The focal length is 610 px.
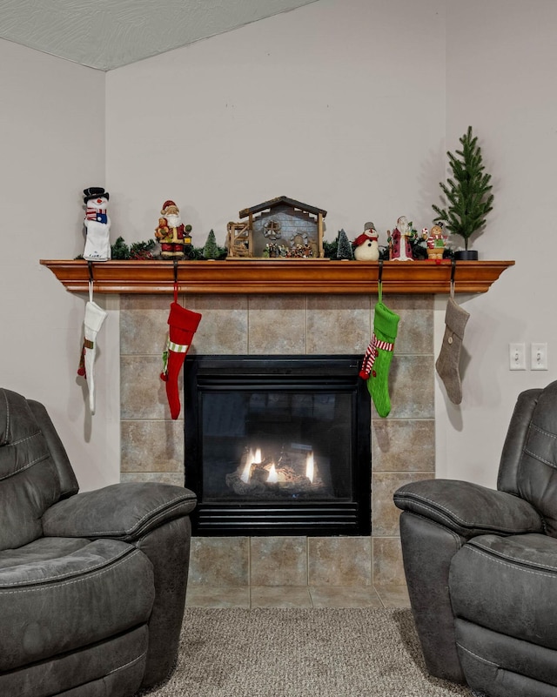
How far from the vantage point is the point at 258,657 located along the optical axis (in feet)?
6.70

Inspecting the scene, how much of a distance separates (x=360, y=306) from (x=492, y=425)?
0.81 metres

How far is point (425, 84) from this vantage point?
289cm

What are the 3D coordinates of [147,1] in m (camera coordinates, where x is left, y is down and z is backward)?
(0.55, -1.47, -2.58)

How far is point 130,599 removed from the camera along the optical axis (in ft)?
5.48

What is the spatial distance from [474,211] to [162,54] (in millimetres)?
1615

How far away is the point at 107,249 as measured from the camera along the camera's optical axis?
2.66 metres

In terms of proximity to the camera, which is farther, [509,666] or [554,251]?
[554,251]

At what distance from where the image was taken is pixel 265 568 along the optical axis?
9.19ft

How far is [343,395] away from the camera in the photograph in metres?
2.87

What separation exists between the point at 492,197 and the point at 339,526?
164 centimetres

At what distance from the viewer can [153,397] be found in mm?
2826

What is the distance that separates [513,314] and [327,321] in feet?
2.72

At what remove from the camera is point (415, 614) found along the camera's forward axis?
1.87 meters

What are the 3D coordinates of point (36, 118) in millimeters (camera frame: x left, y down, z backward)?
(1072, -1016, -2695)

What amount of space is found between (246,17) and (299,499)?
225cm

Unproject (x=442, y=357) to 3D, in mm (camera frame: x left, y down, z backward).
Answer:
(-734, 39, -2727)

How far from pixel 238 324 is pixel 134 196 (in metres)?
0.78

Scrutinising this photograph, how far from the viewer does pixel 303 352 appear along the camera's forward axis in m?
2.82

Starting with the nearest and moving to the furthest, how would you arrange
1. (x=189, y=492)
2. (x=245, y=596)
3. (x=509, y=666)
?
(x=509, y=666) → (x=189, y=492) → (x=245, y=596)

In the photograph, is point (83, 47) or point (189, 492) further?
point (83, 47)

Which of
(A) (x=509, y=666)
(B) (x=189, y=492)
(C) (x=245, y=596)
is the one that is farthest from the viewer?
(C) (x=245, y=596)

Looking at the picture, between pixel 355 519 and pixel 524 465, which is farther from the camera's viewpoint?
pixel 355 519
